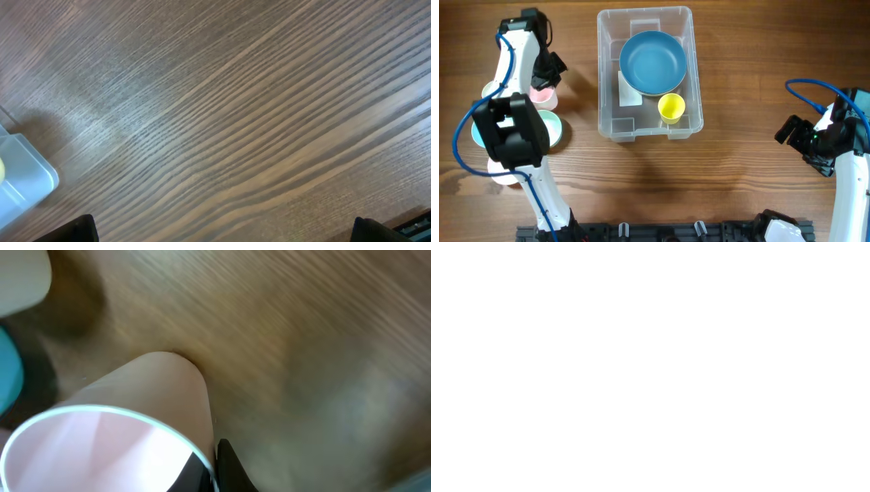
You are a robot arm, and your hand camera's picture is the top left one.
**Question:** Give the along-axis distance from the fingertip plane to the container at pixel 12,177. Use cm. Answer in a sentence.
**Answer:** The container at pixel 12,177 lies ahead of the gripper tips, along the gripper axis, by 18.8 centimetres.

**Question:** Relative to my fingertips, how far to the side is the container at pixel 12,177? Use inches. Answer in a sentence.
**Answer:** Taken left-right from the claw, the container at pixel 12,177 is located 10.3 inches left.

